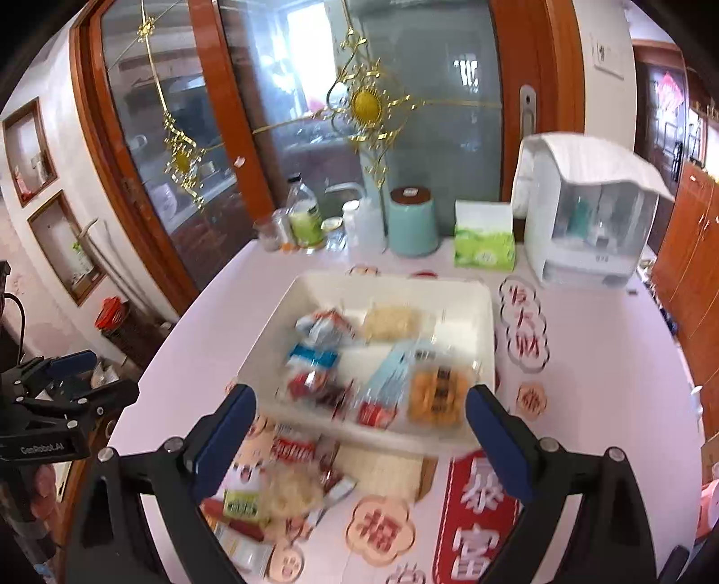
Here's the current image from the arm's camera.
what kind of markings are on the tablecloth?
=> it has red chinese characters, some of them inside cloud-like outlines.
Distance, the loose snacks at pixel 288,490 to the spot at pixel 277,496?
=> Around 0.019 m
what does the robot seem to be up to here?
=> it looks like it's sorting packaged snacks between the table and a white bin.
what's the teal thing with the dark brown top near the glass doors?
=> a lidded canister
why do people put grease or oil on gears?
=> it cuts down friction so the gears wear more slowly and run smoother.
